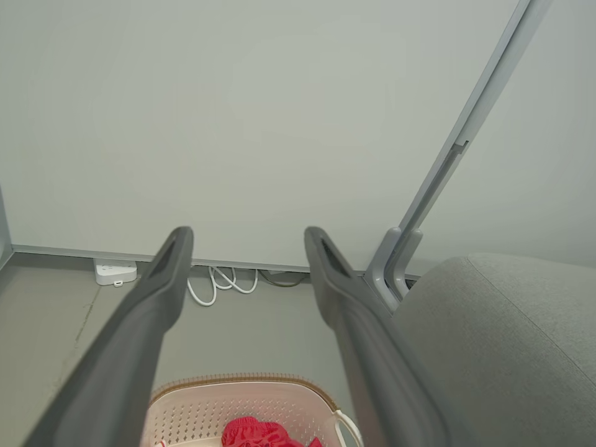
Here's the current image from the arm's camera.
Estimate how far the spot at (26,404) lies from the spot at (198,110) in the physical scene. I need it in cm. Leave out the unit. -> 57.8
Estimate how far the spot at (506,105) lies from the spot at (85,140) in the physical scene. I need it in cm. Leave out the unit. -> 91.2
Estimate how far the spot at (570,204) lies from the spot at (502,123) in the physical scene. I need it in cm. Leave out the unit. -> 45.6
